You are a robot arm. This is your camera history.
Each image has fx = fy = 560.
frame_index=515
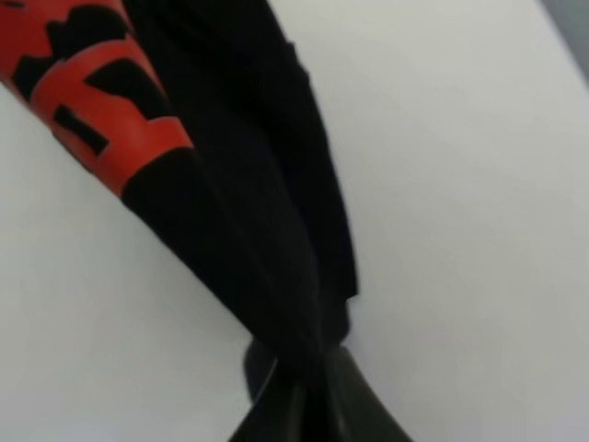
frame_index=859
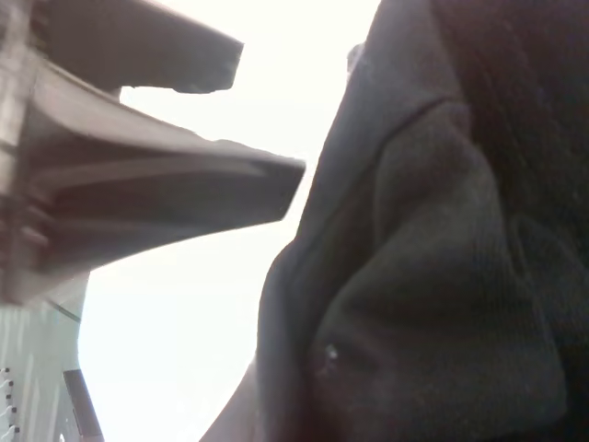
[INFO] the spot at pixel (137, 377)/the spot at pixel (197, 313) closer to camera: The spot at pixel (197, 313)
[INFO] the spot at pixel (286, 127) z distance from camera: 11.2 inches
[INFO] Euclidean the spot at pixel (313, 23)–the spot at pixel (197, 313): 7.7 inches
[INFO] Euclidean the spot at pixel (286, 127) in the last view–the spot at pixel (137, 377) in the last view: 10.7 inches
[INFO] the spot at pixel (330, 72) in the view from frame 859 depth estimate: 10.1 inches
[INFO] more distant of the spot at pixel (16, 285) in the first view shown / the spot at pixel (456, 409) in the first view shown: The spot at pixel (456, 409) in the first view shown
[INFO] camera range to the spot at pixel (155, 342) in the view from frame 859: 16.8 inches
